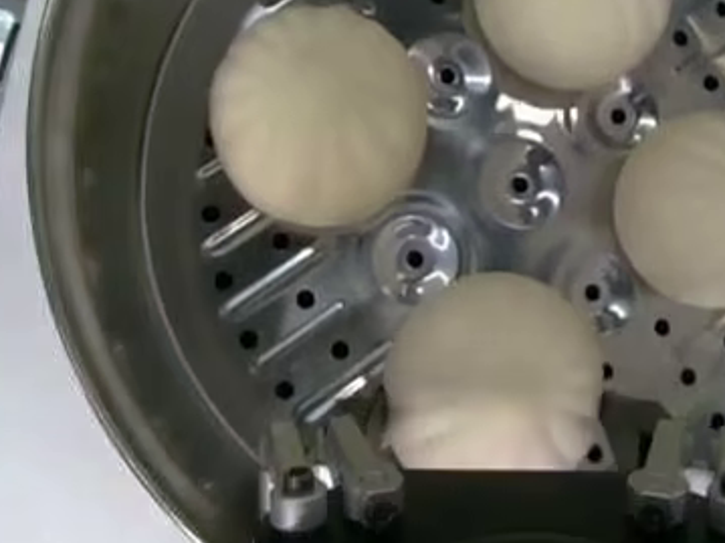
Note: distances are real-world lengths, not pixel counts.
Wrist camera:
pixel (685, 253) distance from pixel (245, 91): 16 centimeters
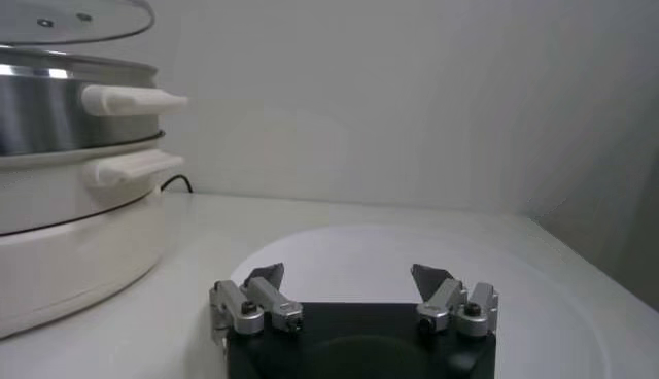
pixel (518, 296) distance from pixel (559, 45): 43 centimeters
